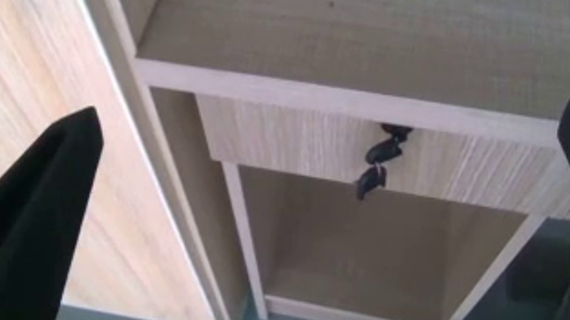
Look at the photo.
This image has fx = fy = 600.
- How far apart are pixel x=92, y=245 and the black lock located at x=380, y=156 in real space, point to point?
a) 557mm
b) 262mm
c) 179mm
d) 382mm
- d
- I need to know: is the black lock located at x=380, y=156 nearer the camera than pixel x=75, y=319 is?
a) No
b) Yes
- b
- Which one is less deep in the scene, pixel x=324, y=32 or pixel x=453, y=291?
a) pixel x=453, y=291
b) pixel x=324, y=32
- b
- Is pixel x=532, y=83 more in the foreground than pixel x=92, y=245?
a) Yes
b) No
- a
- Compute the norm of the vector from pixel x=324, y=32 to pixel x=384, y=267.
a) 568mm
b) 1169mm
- a
